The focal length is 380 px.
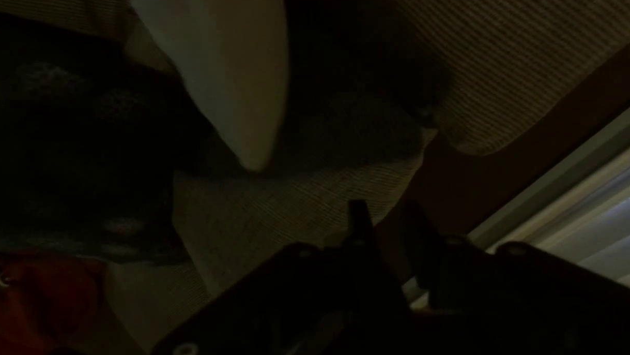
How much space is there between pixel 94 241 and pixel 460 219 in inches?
24.93

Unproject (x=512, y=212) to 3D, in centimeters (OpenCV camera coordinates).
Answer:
(34.9, 6.3, 66.7)

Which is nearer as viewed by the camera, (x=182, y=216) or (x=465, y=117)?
(x=465, y=117)

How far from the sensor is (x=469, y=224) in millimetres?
740

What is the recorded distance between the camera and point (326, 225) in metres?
0.45

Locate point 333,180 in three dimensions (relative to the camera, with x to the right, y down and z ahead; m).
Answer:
(0.020, 0.003, 0.412)

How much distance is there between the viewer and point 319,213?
1.459ft

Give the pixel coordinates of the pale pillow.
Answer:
(232,70)

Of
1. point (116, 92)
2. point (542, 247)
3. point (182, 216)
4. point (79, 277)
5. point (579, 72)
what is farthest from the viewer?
point (79, 277)

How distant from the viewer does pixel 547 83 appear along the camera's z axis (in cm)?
33.4

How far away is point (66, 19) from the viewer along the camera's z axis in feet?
1.74

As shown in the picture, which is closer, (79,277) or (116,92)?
(116,92)

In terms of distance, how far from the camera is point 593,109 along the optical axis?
0.53m

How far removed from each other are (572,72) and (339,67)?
0.20m

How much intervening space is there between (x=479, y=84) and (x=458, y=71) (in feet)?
0.07

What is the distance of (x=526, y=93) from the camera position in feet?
1.12

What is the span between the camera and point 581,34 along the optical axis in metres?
0.30
